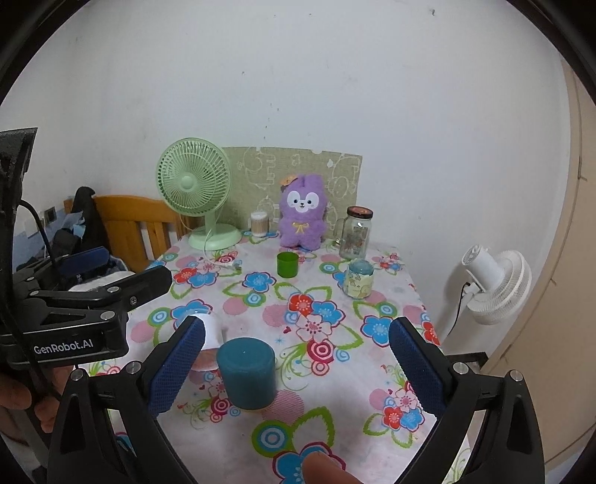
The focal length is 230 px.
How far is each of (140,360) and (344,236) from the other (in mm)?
561

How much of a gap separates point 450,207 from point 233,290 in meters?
0.73

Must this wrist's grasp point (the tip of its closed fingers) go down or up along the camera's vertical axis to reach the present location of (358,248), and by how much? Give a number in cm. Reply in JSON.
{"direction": "up", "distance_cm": 5.2}

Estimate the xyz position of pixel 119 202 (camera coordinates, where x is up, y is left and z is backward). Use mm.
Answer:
(218, 750, -739)

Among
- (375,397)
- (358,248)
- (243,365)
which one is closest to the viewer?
(243,365)

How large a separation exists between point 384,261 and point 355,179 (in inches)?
10.32

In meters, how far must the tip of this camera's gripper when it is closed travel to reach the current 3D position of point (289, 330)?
0.28

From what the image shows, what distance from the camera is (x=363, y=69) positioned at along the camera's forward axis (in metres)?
0.49

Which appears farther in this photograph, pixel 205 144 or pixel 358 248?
pixel 358 248

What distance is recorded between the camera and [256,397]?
0.741 feet

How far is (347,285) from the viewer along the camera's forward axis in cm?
47.6

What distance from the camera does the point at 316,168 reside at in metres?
0.67

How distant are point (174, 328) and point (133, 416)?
381 millimetres

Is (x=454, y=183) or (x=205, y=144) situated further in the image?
(x=454, y=183)

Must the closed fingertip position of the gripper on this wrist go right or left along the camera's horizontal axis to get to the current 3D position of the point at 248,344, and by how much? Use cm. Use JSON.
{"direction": "left", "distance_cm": 5.4}

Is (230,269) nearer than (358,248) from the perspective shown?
Yes

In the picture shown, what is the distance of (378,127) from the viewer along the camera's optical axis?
57.4cm

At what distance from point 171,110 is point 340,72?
569mm

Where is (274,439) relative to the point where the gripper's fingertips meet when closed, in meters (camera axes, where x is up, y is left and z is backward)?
(-0.194, 0.029, -0.085)

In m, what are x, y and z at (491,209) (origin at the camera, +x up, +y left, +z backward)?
(0.168, -0.721, -0.609)

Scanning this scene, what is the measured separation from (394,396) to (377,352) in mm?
91

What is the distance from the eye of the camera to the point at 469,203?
0.62 m

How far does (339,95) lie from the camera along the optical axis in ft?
1.78

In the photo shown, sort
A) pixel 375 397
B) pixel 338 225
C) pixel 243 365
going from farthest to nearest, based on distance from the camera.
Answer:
pixel 338 225 → pixel 375 397 → pixel 243 365

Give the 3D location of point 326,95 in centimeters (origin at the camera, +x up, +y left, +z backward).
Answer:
(46.2, -8.6, -54.9)

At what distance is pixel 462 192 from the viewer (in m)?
0.61

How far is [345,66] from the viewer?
49.2 centimetres
